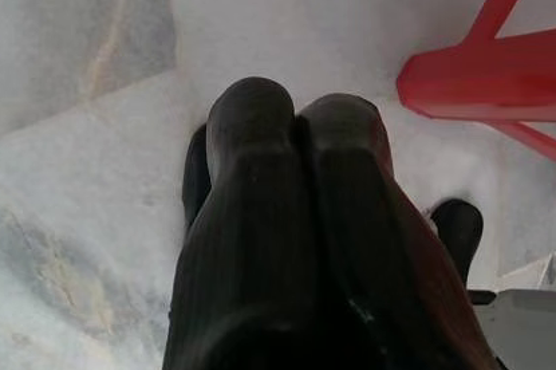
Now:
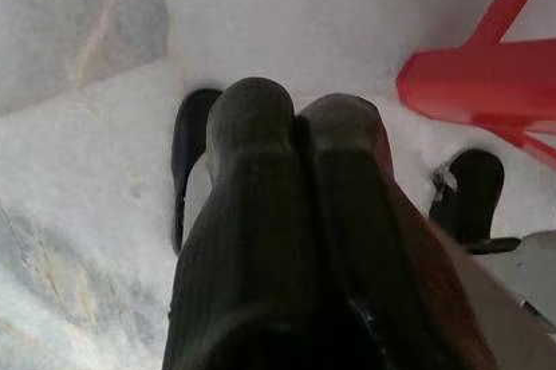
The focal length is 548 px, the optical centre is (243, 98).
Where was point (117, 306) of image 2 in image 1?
[133, 315]
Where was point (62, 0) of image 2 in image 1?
[72, 16]
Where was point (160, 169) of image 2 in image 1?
[171, 177]
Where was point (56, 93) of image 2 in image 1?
[68, 106]
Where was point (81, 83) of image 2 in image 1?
[92, 96]
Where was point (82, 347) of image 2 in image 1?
[99, 358]
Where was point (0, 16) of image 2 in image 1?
[12, 33]
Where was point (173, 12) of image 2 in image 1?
[180, 24]
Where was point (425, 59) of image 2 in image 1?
[423, 60]
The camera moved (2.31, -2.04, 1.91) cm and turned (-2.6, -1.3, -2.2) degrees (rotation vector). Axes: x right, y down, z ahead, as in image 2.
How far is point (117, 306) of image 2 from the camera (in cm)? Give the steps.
Match in image 1: (133, 315)
Lens distortion: small
Without the rotation = (133, 315) rotated by (2.6, 1.3, 2.2) degrees = (140, 282)
Parallax in y = 282 - 306 = -24 px
Pixels from centre = 282 - 98 = 184 px
Depth = (focal length * move down - pixels from centre * move ahead) / parallax = (548 * (-2.04) - 184 * 1.91) / (-24) = (-1117.92 - 351.44) / (-24) = -1469.36 / (-24) = 61.2 cm
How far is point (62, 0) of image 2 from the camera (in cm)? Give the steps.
Match in image 1: (72, 16)
Lens distortion: small
Without the rotation = (72, 16) rotated by (2.6, 1.3, 2.2) degrees = (88, -15)
Parallax in x = 88 - 62 = 26 px
Pixels from centre = 88 - 243 = -155 px
Depth = (focal length * move right - pixels from centre * move ahead) / parallax = (548 * 2.31 - (-155) * 1.91) / 26 = (1265.88 - (-296.05)) / 26 = 1561.93 / 26 = 60.1 cm
